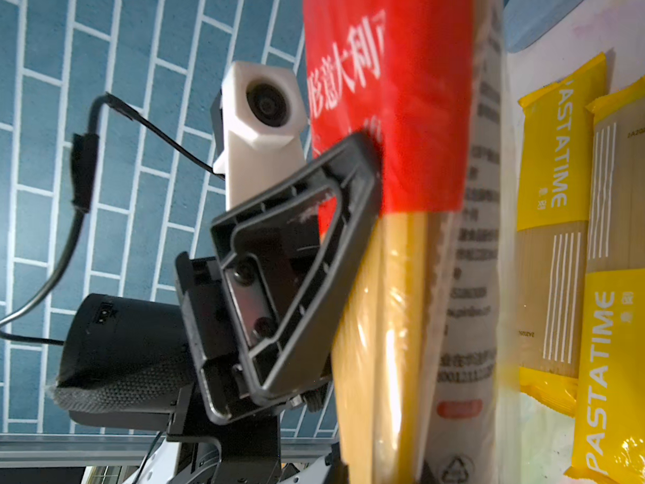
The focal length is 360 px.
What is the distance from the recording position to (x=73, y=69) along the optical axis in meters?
0.467

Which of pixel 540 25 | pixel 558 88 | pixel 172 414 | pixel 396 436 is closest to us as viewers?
pixel 396 436

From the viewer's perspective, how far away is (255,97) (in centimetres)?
15.8

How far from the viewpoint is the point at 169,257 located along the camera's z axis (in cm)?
54.9

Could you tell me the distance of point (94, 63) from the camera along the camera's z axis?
46.9 cm

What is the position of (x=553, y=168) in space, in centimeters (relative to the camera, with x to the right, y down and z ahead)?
(22.8, -6.7, 33.1)

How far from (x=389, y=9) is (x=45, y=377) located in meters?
0.682

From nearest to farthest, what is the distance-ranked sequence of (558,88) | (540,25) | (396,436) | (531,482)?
(396,436), (531,482), (558,88), (540,25)

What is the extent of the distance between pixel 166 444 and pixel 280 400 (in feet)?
0.615

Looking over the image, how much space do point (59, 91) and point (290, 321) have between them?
1.646ft

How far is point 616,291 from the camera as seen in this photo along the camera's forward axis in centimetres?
24.8

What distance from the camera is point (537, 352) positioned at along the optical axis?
0.303 metres

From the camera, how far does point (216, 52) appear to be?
0.487 metres

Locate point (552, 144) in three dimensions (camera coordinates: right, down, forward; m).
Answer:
(0.230, -0.091, 0.338)

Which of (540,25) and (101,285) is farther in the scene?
(101,285)

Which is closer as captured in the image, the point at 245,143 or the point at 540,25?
the point at 245,143

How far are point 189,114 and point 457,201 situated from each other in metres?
0.496

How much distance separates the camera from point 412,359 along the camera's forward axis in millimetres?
66

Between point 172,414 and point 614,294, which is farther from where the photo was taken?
point 614,294

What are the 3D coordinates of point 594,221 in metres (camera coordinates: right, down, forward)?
(0.233, -0.017, 0.281)

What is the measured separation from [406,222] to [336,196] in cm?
2.0

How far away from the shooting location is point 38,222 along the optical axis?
19.91 inches
